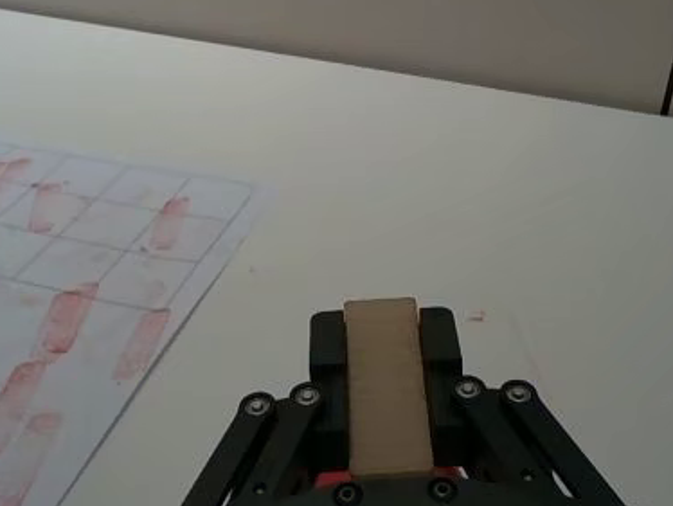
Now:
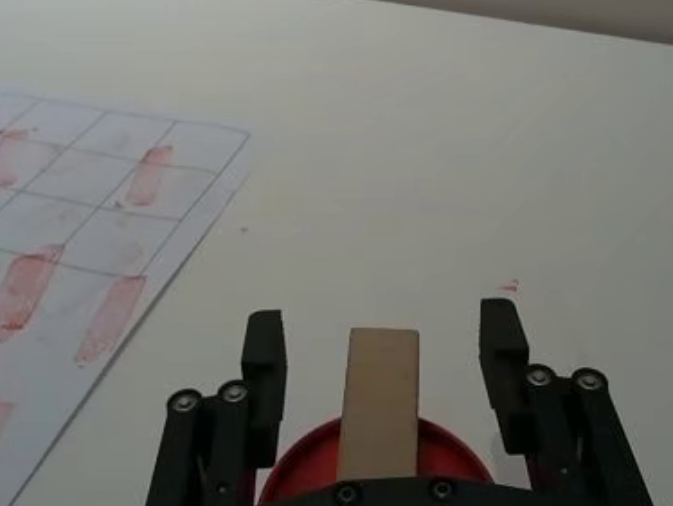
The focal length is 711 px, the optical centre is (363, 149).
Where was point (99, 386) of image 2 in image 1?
[134, 400]
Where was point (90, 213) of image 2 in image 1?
[119, 255]
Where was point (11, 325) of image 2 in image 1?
[57, 349]
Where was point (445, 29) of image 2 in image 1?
[426, 95]
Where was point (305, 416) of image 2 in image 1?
hidden
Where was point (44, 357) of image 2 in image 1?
[86, 376]
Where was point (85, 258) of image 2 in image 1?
[117, 293]
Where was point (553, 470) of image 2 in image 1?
on the gripper
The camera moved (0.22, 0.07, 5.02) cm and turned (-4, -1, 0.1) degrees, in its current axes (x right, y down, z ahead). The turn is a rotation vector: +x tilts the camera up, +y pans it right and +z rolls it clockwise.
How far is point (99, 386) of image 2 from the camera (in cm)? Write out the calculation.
Match in image 1: (134, 400)
Lens distortion: small
Without the rotation = (134, 400) rotated by (4, 1, -0.1) degrees = (153, 345)
Parallax in x = 153 − 99 = 54 px
Pixels from centre = 153 − 363 = -210 px
Depth = (focal length × move right − pixels from centre × move ahead) / parallax = (711 × 0.22 − (-210) × 5.02) / 54 = (156.42 − (-1054.2)) / 54 = 1210.62 / 54 = 22.4 cm
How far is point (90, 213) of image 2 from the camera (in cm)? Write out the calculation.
Match in image 1: (119, 255)
Lens distortion: small
Without the rotation = (119, 255) rotated by (4, 1, -0.1) degrees = (135, 205)
Parallax in x = 135 − 90 = 45 px
Pixels from centre = 135 − 363 = -228 px
Depth = (focal length × move right − pixels from centre × move ahead) / parallax = (711 × 0.22 − (-228) × 5.02) / 45 = (156.42 − (-1144.56)) / 45 = 1300.98 / 45 = 28.9 cm
